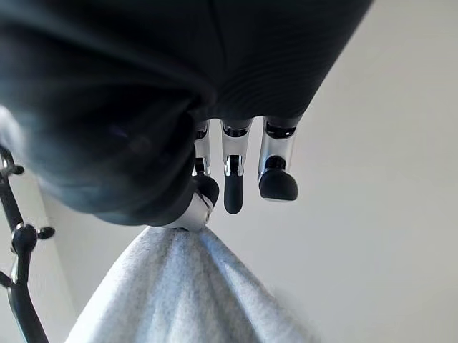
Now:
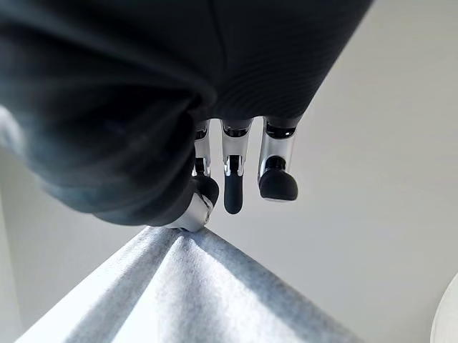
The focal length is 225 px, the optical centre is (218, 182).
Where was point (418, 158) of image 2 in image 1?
[432, 141]
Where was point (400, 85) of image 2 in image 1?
[405, 68]
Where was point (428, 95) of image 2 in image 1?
[435, 75]
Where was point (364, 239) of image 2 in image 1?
[384, 229]
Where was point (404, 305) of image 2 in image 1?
[432, 292]
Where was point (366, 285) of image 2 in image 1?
[390, 275]
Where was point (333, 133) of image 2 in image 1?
[340, 126]
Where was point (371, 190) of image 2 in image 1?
[386, 179]
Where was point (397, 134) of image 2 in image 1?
[407, 119]
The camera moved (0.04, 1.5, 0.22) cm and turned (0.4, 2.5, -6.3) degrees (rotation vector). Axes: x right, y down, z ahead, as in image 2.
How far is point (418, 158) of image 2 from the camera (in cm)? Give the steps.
Match in image 1: (432, 141)
Lens distortion: small
With the camera's turn undone = (432, 141) rotated by (-0.4, -2.5, 6.3) degrees = (417, 166)
Parallax in y = 166 − 158 = 8 px, too small to triangulate
Estimated depth ≈ 41.8 cm
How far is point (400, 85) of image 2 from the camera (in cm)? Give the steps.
Match in image 1: (405, 68)
Lens distortion: small
With the camera's turn undone = (405, 68) rotated by (-0.4, -2.5, 6.3) degrees = (399, 94)
Parallax in y = 94 − 85 = 9 px, too small to triangulate
Estimated depth ≈ 41.0 cm
